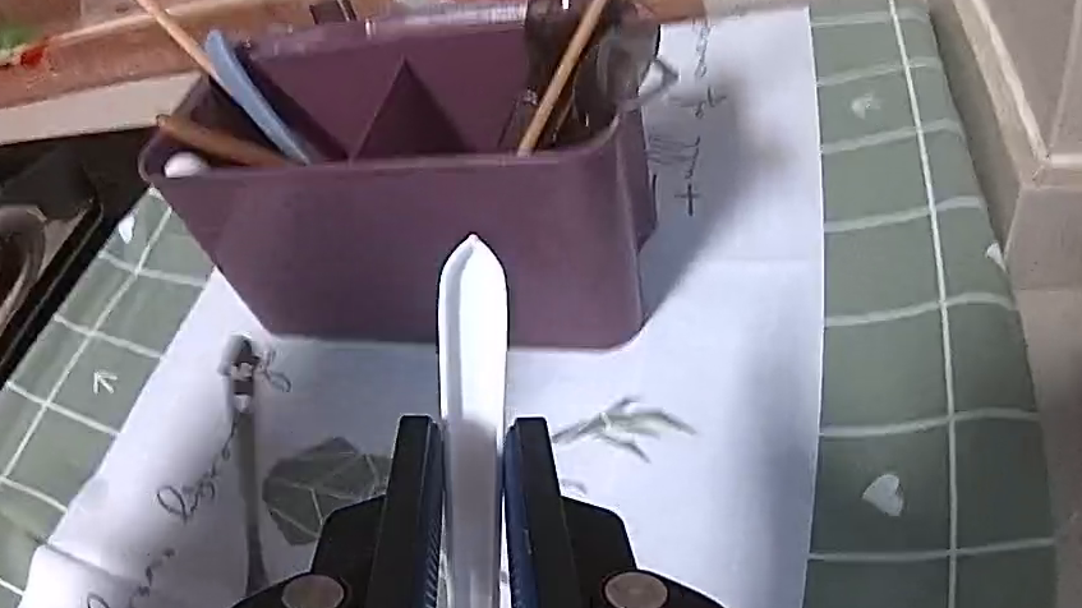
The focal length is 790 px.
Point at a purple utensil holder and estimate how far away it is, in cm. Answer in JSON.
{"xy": [400, 250], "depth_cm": 29.0}
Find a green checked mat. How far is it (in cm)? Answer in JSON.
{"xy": [912, 265], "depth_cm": 27.4}
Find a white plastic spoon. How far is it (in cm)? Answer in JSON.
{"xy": [469, 330], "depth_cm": 13.1}
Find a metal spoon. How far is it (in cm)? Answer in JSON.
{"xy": [248, 482], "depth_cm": 30.3}
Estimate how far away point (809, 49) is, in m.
0.39
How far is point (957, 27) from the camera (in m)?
0.32
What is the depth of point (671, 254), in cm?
33.0
